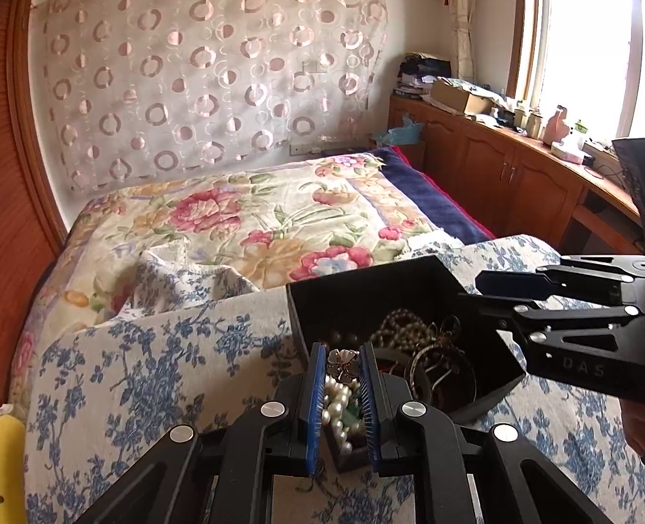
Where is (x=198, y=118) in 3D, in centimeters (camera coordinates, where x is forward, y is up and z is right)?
(161.0, 90.6, -78.8)

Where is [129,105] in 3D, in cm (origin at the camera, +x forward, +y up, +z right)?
(136.7, 97.4, -120.0)

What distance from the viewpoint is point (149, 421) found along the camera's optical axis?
0.178 metres

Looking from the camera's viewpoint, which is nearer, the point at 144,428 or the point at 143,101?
the point at 144,428

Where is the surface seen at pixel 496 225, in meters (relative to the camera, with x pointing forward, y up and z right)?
(1.369, 0.203, 0.906)

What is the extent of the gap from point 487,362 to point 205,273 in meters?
0.664

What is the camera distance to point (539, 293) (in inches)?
5.97

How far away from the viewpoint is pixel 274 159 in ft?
6.500

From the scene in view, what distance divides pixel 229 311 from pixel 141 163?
1883 mm

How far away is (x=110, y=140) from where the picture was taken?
1435mm

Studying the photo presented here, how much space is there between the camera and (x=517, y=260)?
328 mm

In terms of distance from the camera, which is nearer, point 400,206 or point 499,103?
point 400,206

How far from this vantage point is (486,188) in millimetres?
1375

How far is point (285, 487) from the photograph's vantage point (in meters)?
0.150

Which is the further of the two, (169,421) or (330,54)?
(330,54)

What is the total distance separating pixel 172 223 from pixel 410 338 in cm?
95.4

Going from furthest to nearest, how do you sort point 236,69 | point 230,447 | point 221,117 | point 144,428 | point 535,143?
point 221,117
point 236,69
point 535,143
point 144,428
point 230,447

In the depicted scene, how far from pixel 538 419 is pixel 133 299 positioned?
2.481 feet

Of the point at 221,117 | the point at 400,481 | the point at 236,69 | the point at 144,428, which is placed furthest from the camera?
the point at 221,117

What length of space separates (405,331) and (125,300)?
71.0cm

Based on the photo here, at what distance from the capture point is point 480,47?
1.429m

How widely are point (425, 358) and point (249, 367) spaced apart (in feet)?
0.455

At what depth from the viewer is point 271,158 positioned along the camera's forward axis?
6.442 ft
